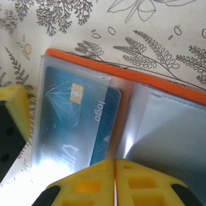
What is the fingertip distance to the blue credit card at (66, 116)?
1: 0.027 metres
2: 0.047 metres
3: 0.015 metres
2
